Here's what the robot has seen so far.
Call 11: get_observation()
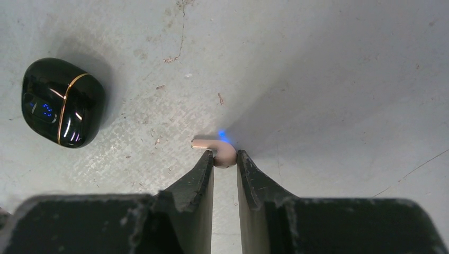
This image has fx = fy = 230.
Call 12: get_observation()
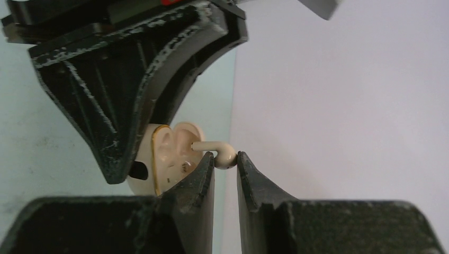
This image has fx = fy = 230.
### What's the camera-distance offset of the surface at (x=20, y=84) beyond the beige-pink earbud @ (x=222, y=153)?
Taking the beige-pink earbud @ (x=222, y=153) as the reference, the surface at (x=20, y=84) is farther away by 12.8cm.

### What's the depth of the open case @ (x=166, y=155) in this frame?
The range from the camera to the open case @ (x=166, y=155) is 14.6cm.

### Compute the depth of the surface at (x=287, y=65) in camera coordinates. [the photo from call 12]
The range from the camera to the surface at (x=287, y=65) is 79.1cm.

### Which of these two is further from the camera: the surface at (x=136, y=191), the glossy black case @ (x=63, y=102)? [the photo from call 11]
Of the pair the surface at (x=136, y=191) and the glossy black case @ (x=63, y=102), the one farther out is the surface at (x=136, y=191).

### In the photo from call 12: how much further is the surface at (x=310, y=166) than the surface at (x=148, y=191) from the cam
Compared with the surface at (x=148, y=191), the surface at (x=310, y=166) is farther from the lens by 57.1cm.

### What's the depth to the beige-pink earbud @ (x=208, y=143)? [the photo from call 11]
The photo places the beige-pink earbud @ (x=208, y=143) at a depth of 14.8cm.

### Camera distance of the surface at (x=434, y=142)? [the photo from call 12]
By my estimate, the surface at (x=434, y=142) is 59.8cm from the camera.

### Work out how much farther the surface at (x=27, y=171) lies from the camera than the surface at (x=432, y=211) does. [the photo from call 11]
The camera's distance to the surface at (x=27, y=171) is greater than its distance to the surface at (x=432, y=211) by 4.0cm.

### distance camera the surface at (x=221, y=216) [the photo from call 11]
The distance between the lens and the surface at (x=221, y=216) is 18.1cm.

